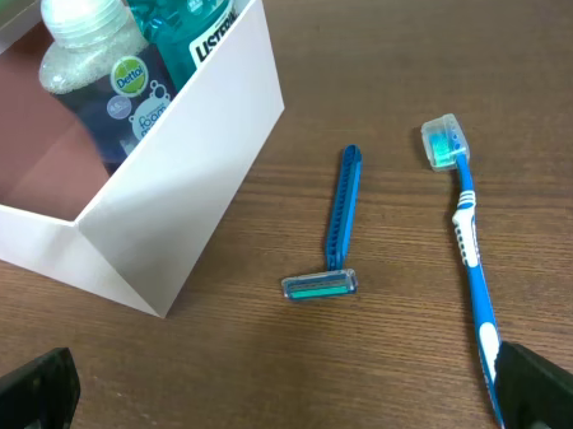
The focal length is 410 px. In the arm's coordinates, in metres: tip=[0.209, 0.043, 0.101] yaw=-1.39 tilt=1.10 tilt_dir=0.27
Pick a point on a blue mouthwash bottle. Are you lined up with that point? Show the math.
Blue mouthwash bottle: pixel (183, 18)
Spot straight below the gripper: below the picture
Offset right in the picture ≈ -0.051 m
Offset up in the picture ≈ 0.192 m
Picture right, in the arm's axes = (cos(yaw), sin(yaw)) = (cos(-1.39), sin(-1.39)) = (0.180, -0.984)
Picture up, in the arm's axes = (-sin(yaw), cos(yaw)) = (0.984, 0.180)
Move = offset right * picture right + offset up * picture up = -0.051 * (0.180, -0.984) + 0.192 * (0.984, 0.180) = (0.180, 0.085) m
Target = tip + move = (0.209, 0.043) + (0.180, 0.085) = (0.389, 0.128) m
Distance to move = sqrt(0.180^2 + 0.085^2) = 0.199 m
Lined up (within 0.02 m)? 0.199 >= 0.02, so no
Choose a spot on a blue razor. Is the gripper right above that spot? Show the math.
Blue razor: pixel (334, 283)
Spot straight below the gripper: below the picture
Offset right in the picture ≈ 0.013 m
Offset up in the picture ≈ 0.077 m
Picture right, in the arm's axes = (cos(yaw), sin(yaw)) = (cos(-1.39), sin(-1.39)) = (0.180, -0.984)
Picture up, in the arm's axes = (-sin(yaw), cos(yaw)) = (0.984, 0.180)
Move = offset right * picture right + offset up * picture up = 0.013 * (0.180, -0.984) + 0.077 * (0.984, 0.180) = (0.078, 0.001) m
Target = tip + move = (0.209, 0.043) + (0.078, 0.001) = (0.287, 0.044) m
Distance to move = sqrt(0.078^2 + 0.001^2) = 0.078 m
Lined up (within 0.02 m)? 0.078 >= 0.02, so no
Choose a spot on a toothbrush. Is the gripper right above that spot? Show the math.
Toothbrush: pixel (441, 131)
Spot straight below the gripper: below the picture
Offset right in the picture ≈ 0.090 m
Offset up in the picture ≈ 0.177 m
Picture right, in the arm's axes = (cos(yaw), sin(yaw)) = (cos(-1.39), sin(-1.39)) = (0.180, -0.984)
Picture up, in the arm's axes = (-sin(yaw), cos(yaw)) = (0.984, 0.180)
Move = offset right * picture right + offset up * picture up = 0.090 * (0.180, -0.984) + 0.177 * (0.984, 0.180) = (0.190, -0.057) m
Target = tip + move = (0.209, 0.043) + (0.190, -0.057) = (0.399, -0.014) m
Distance to move = sqrt(0.190^2 + (-0.057)^2) = 0.198 m
Lined up (within 0.02 m)? 0.198 >= 0.02, so no
